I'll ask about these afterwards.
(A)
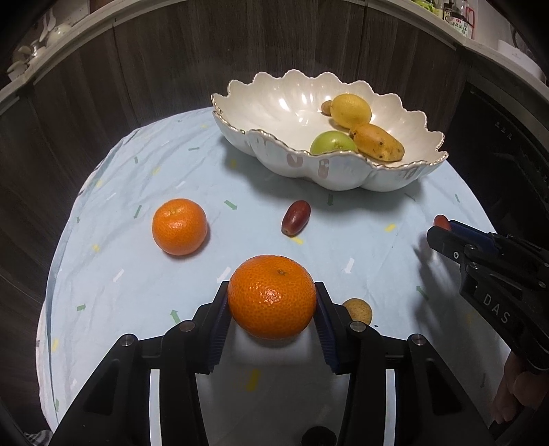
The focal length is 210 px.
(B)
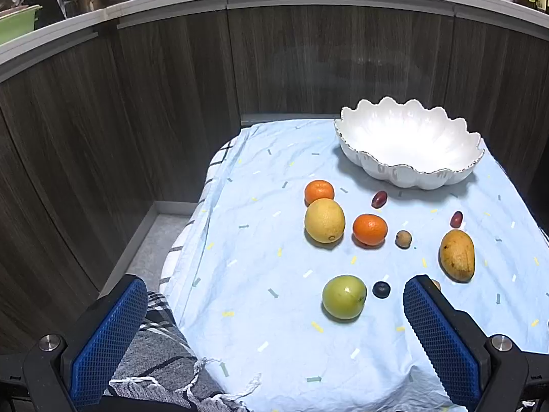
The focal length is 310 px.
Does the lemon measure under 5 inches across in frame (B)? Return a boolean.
true
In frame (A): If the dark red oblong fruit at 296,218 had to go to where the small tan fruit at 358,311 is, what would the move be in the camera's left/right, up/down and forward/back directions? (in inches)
right 1.4 inches, down 2.4 inches, back 1.9 inches
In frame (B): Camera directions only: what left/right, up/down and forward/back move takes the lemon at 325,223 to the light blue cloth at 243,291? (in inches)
left 3.9 inches, down 3.1 inches, back 1.3 inches
